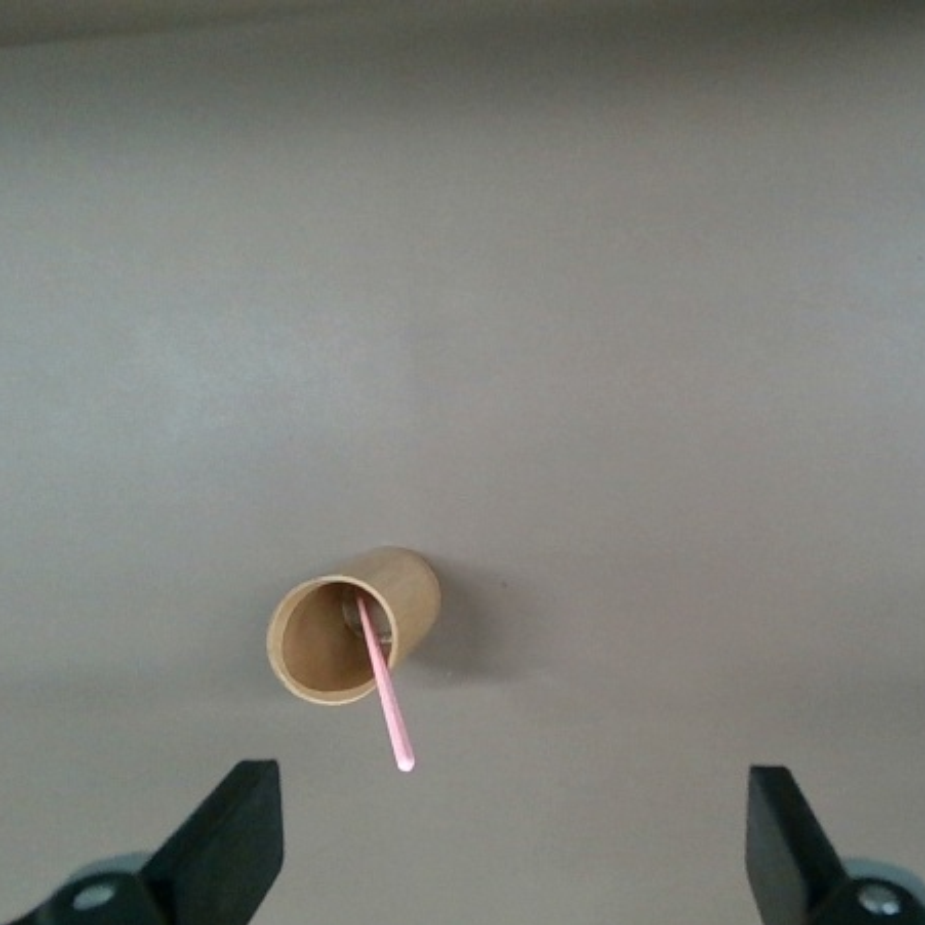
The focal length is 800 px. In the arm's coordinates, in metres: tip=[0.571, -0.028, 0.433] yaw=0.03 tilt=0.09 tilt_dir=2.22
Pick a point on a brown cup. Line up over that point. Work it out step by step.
Brown cup: pixel (316, 640)
Spot straight below the gripper: (584, 549)
Offset right in the picture ≈ -0.181 m
Offset up in the picture ≈ -0.054 m
Picture right, in the arm's axes = (cos(yaw), sin(yaw)) = (cos(0.03), sin(0.03)) = (1.000, 0.030)
Picture up, in the arm's axes = (-sin(yaw), cos(yaw)) = (-0.030, 1.000)
Move = offset right * picture right + offset up * picture up = -0.181 * (1.000, 0.030) + (-0.054) * (-0.030, 1.000) = (-0.179, -0.059) m
New position = tip + move = (0.571, -0.028) + (-0.179, -0.059) = (0.392, -0.087) m
Length of the move = sqrt((-0.179)^2 + (-0.059)^2) = 0.188 m
Lined up before the move (within 0.02 m)? 0.188 >= 0.02, so no
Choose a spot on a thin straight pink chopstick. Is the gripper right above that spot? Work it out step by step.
Thin straight pink chopstick: pixel (398, 737)
Spot straight below the gripper: (584, 549)
Offset right in the picture ≈ -0.094 m
Offset up in the picture ≈ -0.080 m
Picture right, in the arm's axes = (cos(yaw), sin(yaw)) = (cos(0.03), sin(0.03)) = (1.000, 0.030)
Picture up, in the arm's axes = (-sin(yaw), cos(yaw)) = (-0.030, 1.000)
Move = offset right * picture right + offset up * picture up = -0.094 * (1.000, 0.030) + (-0.080) * (-0.030, 1.000) = (-0.092, -0.083) m
New position = tip + move = (0.571, -0.028) + (-0.092, -0.083) = (0.479, -0.111) m
Length of the move = sqrt((-0.092)^2 + (-0.083)^2) = 0.124 m
Lined up (within 0.02 m)? 0.124 >= 0.02, so no
